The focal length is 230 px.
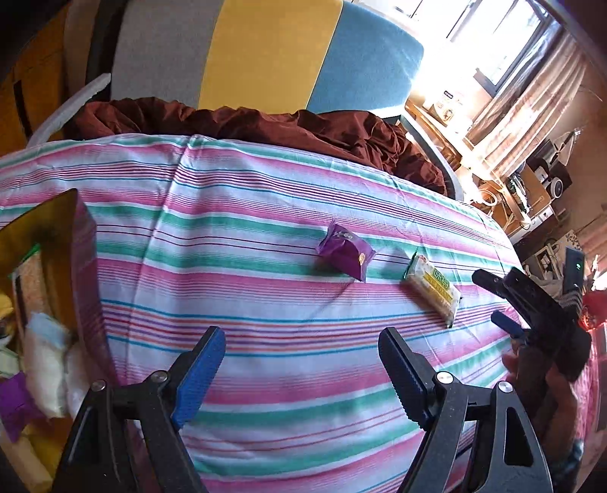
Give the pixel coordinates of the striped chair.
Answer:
[265,49]

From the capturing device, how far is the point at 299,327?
20.4 centimetres

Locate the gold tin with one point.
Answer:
(81,242)

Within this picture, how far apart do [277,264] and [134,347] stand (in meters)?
0.154

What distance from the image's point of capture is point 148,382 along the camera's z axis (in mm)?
64

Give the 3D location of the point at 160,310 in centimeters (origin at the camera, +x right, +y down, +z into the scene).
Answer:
(-12.2, 3.9, 17.1)

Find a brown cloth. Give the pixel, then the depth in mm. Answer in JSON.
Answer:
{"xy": [265, 125], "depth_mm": 306}

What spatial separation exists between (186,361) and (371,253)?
223mm

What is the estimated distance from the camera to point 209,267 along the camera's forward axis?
202 mm

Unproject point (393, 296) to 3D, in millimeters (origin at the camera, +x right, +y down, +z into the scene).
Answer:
(109, 37, 261)

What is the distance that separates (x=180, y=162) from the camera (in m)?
0.245

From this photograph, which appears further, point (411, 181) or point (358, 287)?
point (411, 181)

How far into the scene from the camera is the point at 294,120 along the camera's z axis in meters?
0.438

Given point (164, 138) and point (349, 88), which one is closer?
point (164, 138)

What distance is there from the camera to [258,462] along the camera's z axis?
13.2 cm

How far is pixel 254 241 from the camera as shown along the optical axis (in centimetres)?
23.0

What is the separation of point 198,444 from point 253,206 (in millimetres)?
239

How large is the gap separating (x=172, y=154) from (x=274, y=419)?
321 mm

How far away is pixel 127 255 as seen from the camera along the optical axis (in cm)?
17.6

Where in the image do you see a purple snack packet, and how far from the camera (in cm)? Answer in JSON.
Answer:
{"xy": [345, 254], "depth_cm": 23.0}

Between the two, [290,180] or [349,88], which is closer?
[290,180]
